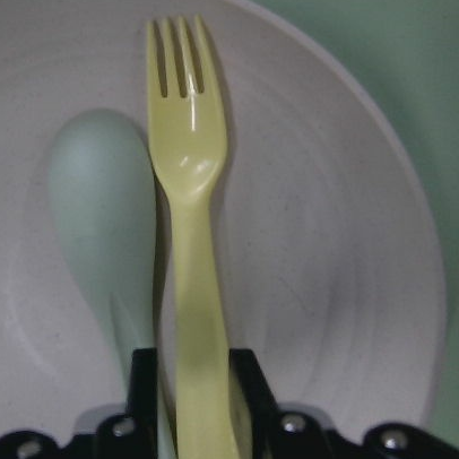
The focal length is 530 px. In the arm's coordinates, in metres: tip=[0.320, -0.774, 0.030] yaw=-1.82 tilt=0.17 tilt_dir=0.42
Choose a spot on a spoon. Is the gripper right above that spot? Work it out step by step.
Spoon: at (100, 169)
Going straight down, the gripper lands at: (193, 379)
Gap right in the picture: about -0.027 m
Gap up in the picture: about 0.066 m
Picture right, in the arm's axes = (cos(yaw), sin(yaw)) = (cos(-1.82), sin(-1.82)) = (-0.247, -0.969)
Picture up, in the arm's axes = (-sin(yaw), cos(yaw)) = (0.969, -0.247)
Move = gap right * picture right + gap up * picture up = -0.027 * (-0.247, -0.969) + 0.066 * (0.969, -0.247) = (0.071, 0.010) m
Goal = tip + move = (0.320, -0.774) + (0.071, 0.010) = (0.391, -0.764) m
Distance to move = sqrt(0.071^2 + 0.010^2) = 0.072 m
Lined up (within 0.02 m)? 0.072 >= 0.02, so no
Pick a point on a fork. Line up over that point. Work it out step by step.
Fork: at (188, 129)
Going straight down, the gripper lands at: (193, 379)
Gap right in the picture: about 0.001 m
Gap up in the picture: about 0.079 m
Picture right, in the arm's axes = (cos(yaw), sin(yaw)) = (cos(-1.82), sin(-1.82)) = (-0.247, -0.969)
Picture up, in the arm's axes = (-sin(yaw), cos(yaw)) = (0.969, -0.247)
Move = gap right * picture right + gap up * picture up = 0.001 * (-0.247, -0.969) + 0.079 * (0.969, -0.247) = (0.076, -0.020) m
Goal = tip + move = (0.320, -0.774) + (0.076, -0.020) = (0.396, -0.794) m
Distance to move = sqrt(0.076^2 + (-0.020)^2) = 0.079 m
Already lined up (within 0.02 m)? 0.079 >= 0.02, so no
